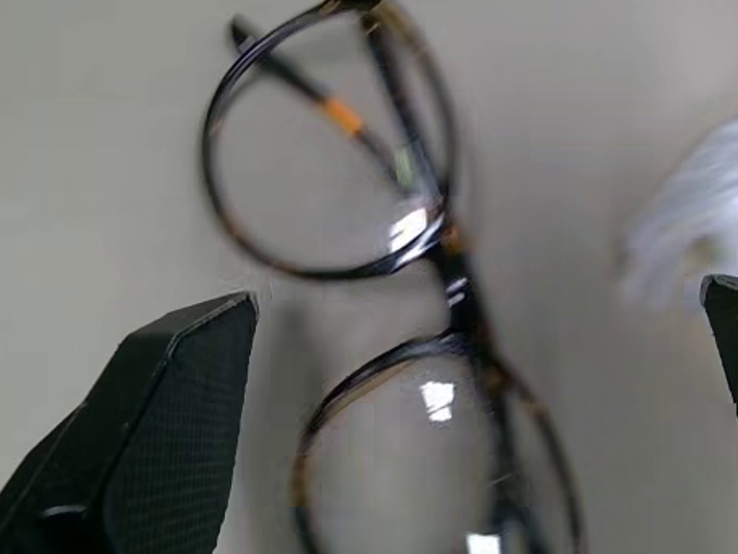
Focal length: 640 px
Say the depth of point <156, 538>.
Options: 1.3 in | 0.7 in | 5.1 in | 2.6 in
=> 2.6 in
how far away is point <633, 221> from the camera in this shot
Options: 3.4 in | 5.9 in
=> 5.9 in
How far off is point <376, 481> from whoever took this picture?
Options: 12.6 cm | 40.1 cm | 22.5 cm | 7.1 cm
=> 12.6 cm
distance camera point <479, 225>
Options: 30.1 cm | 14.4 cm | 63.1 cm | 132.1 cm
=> 14.4 cm
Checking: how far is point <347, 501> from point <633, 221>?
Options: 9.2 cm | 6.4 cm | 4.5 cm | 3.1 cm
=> 9.2 cm
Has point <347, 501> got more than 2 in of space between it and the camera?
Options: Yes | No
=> Yes
